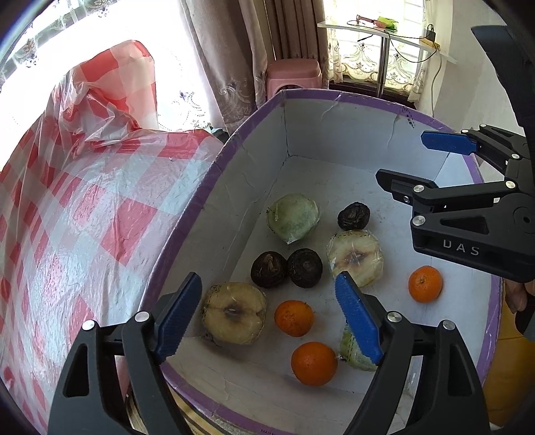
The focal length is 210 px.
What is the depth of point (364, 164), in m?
0.275
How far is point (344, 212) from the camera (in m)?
0.230
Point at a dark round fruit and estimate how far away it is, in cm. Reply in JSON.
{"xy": [305, 268], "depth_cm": 20.1}
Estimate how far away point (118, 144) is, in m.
0.238
